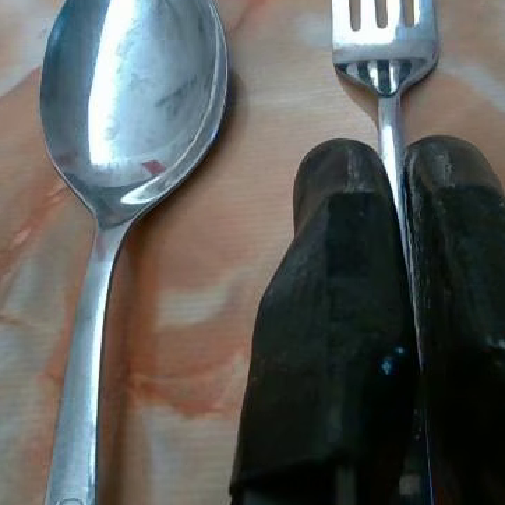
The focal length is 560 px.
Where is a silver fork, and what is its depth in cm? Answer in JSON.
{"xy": [387, 56], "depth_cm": 12.1}
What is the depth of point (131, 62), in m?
0.119
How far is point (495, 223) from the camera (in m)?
0.075
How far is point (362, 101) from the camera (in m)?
0.119
